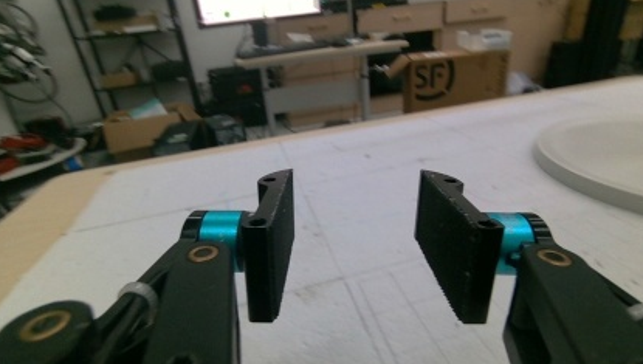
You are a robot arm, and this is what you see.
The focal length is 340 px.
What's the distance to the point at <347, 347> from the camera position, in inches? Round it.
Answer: 6 in.
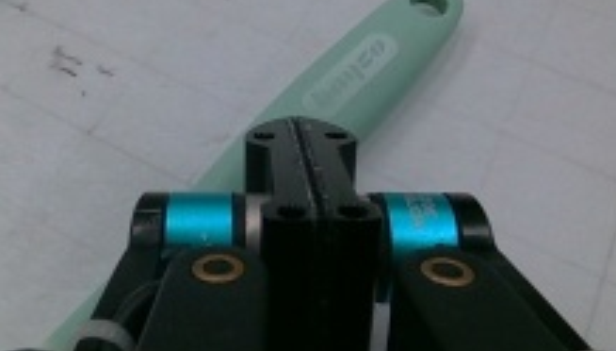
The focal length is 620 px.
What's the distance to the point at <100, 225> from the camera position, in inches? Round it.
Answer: 4 in.
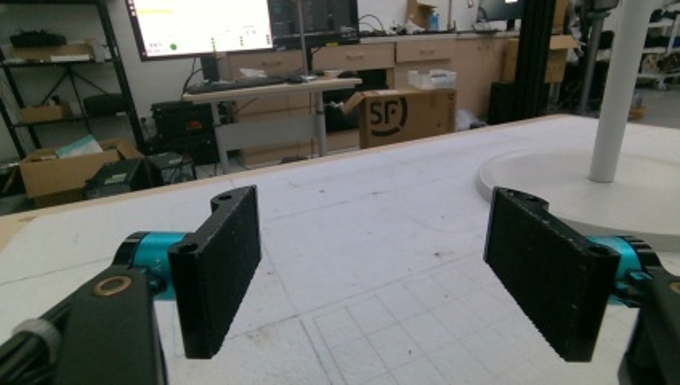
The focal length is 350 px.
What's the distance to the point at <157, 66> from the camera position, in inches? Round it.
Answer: 104 in.
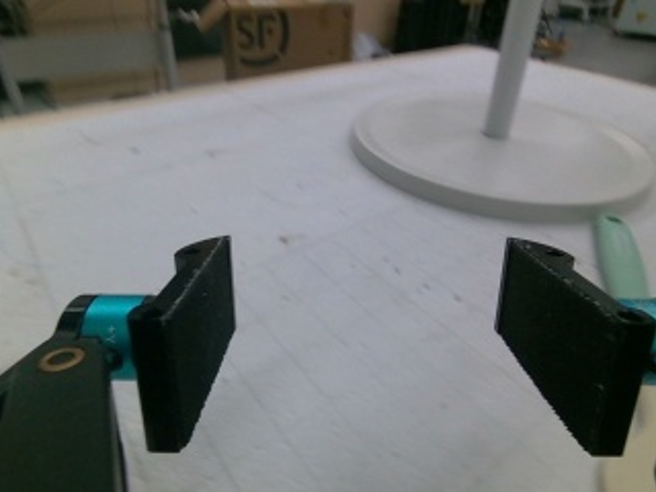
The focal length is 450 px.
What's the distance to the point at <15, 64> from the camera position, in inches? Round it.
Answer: 59 in.
